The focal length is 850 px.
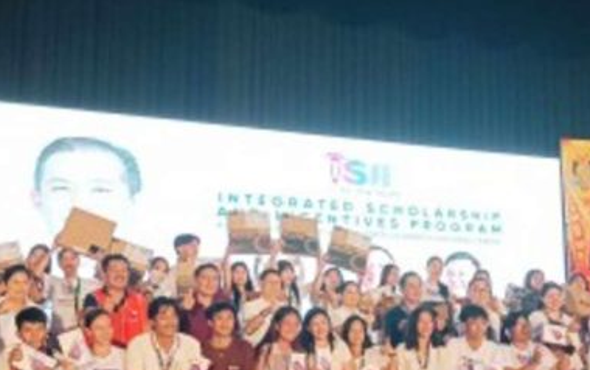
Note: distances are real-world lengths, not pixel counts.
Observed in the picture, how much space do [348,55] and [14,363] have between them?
368cm

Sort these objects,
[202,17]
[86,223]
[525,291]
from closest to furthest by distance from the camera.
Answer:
[86,223] < [525,291] < [202,17]

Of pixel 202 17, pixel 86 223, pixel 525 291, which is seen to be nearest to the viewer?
pixel 86 223

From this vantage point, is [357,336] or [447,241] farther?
[447,241]

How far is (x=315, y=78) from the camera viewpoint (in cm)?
600

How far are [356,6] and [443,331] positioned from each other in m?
3.00

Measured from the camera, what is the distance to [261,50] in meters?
5.87

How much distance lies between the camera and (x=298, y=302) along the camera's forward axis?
4.36m

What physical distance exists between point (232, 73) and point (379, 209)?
1342mm

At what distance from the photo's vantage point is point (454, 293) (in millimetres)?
5630

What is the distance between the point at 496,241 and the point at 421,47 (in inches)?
61.2

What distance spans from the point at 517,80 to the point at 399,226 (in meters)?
1.77

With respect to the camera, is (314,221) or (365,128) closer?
(314,221)

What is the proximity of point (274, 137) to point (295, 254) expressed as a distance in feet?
5.79

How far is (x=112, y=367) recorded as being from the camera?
3.20m

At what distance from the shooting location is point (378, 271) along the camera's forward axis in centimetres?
549

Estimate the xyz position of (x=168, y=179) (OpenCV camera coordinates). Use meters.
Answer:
(-0.78, -0.03, 5.26)

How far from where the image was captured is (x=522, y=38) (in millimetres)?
6665

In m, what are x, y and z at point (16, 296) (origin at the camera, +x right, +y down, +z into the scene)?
(-1.10, 0.44, 3.37)

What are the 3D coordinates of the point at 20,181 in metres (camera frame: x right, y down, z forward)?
(-1.56, -0.02, 4.91)

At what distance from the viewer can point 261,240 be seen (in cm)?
398

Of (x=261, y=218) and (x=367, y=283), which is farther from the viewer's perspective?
(x=367, y=283)

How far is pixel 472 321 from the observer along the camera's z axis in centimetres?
381
